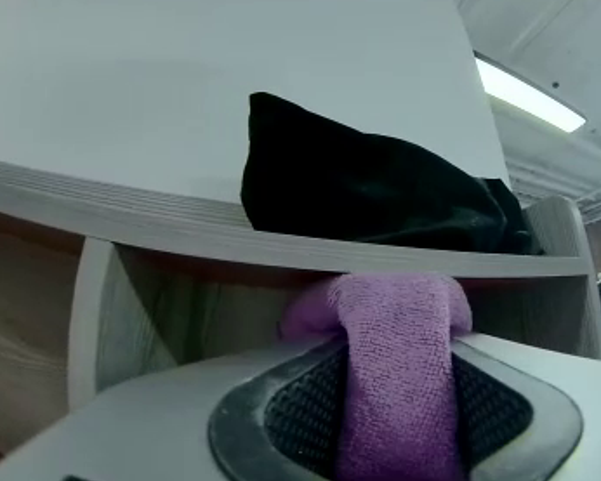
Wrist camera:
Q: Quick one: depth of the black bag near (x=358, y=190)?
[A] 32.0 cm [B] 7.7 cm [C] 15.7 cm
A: C
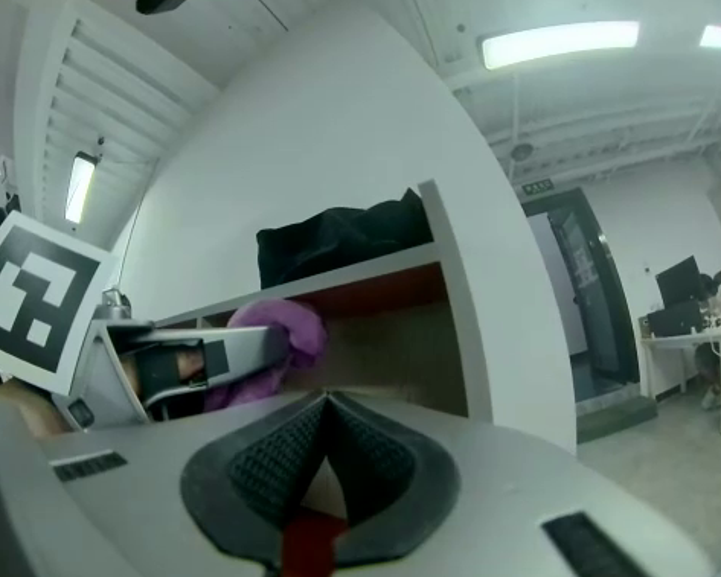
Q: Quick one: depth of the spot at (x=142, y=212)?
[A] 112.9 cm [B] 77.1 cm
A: A
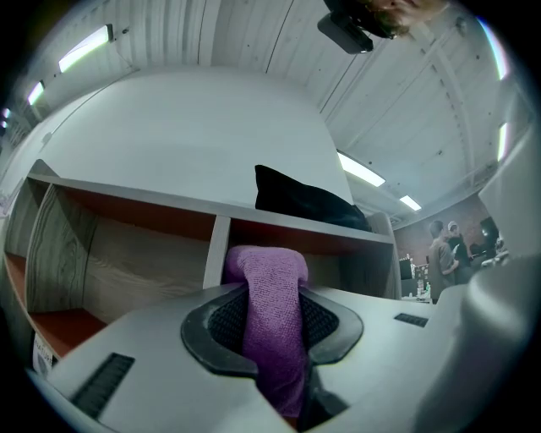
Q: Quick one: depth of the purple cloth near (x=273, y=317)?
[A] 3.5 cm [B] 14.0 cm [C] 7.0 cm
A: C
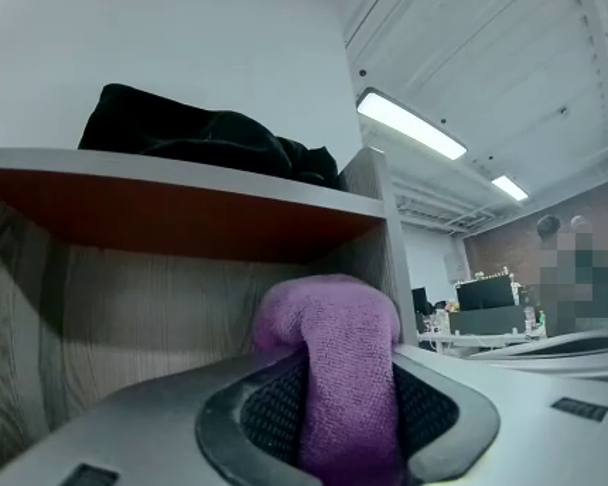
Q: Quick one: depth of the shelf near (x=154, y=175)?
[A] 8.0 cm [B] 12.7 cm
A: A
